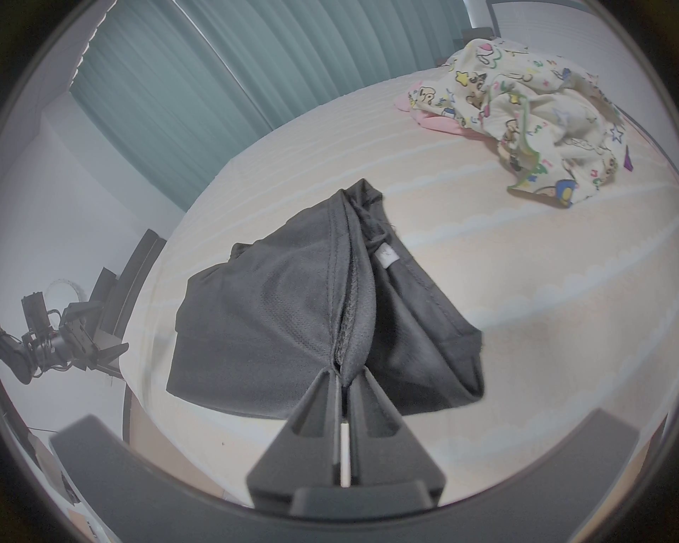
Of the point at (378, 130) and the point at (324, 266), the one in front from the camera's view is the point at (324, 266).
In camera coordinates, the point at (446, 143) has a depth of 19.8 cm.
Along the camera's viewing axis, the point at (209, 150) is 127.4 cm out.
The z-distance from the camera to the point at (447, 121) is 20.1 cm.
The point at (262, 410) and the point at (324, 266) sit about 11.4 cm from each other.
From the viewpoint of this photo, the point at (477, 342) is 9.2 cm away.
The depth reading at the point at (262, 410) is 10.7 cm.
